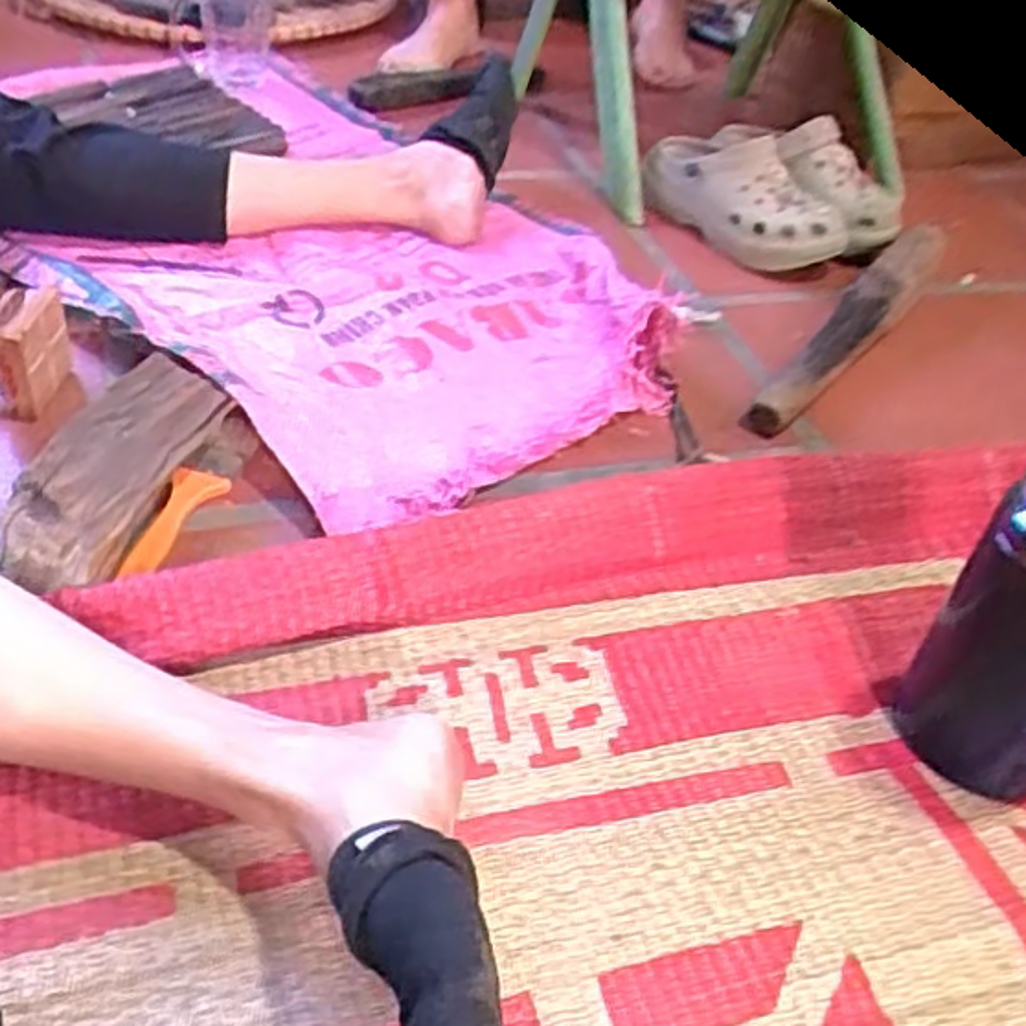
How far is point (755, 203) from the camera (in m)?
1.026
